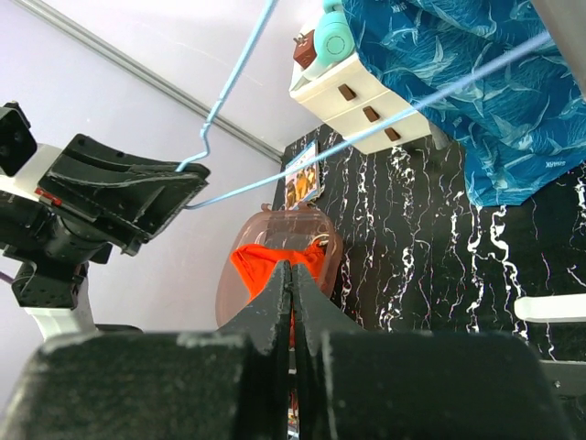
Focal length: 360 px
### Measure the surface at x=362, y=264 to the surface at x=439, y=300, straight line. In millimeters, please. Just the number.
205

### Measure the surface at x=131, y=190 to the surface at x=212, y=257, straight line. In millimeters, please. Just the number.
815

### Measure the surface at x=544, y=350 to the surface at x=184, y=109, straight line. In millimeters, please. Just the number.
1095

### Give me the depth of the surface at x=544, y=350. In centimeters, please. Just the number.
46.6

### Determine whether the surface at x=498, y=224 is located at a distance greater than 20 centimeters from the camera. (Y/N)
Y

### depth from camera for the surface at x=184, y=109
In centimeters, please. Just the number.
113.8

